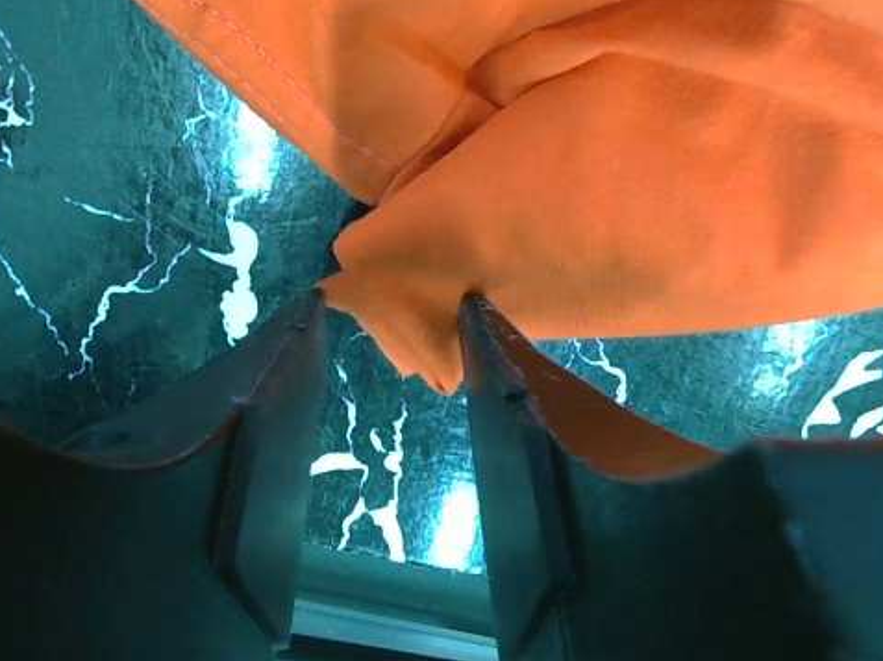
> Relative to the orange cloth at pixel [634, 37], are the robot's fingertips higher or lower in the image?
lower
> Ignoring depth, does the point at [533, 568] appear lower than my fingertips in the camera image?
yes
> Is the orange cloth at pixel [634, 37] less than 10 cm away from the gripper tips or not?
yes
